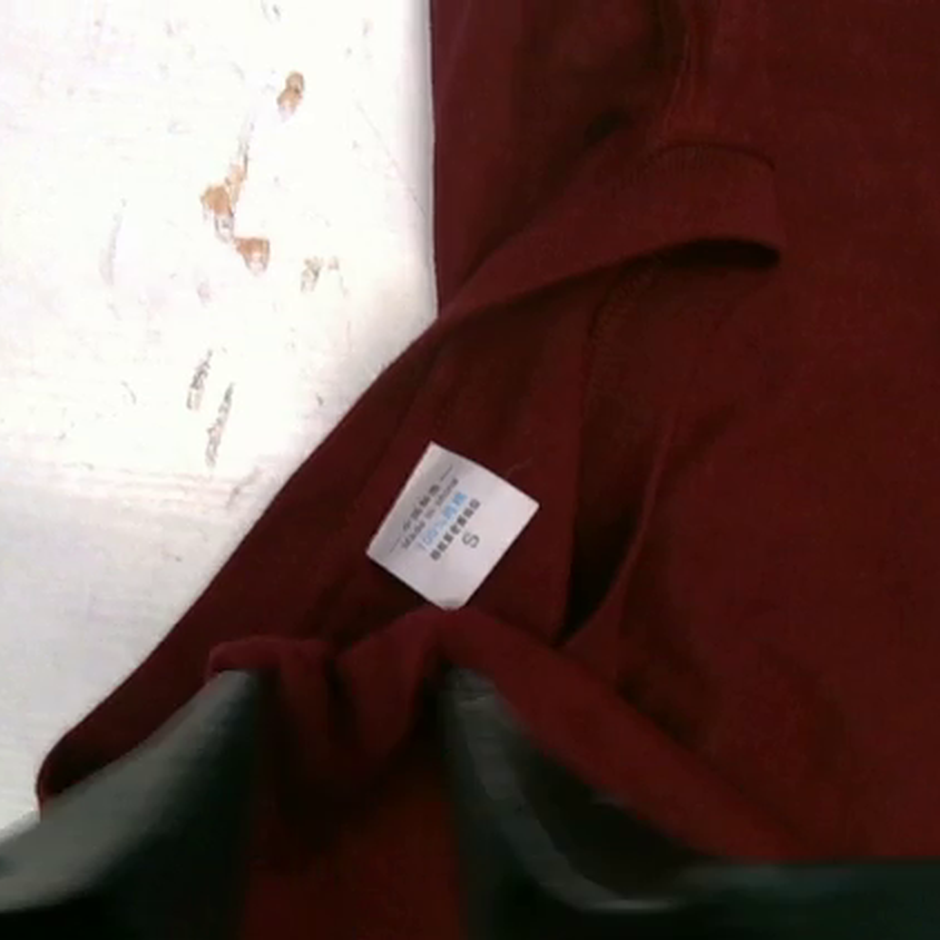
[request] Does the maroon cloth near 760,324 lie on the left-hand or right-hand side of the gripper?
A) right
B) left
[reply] A
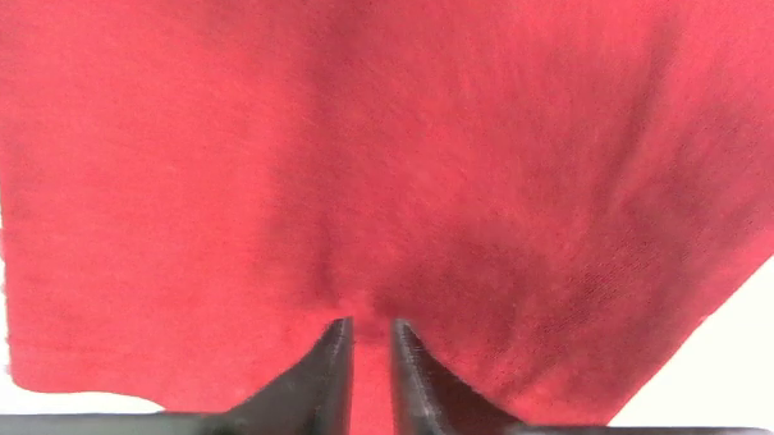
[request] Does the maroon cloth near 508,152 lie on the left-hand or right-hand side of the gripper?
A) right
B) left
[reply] A
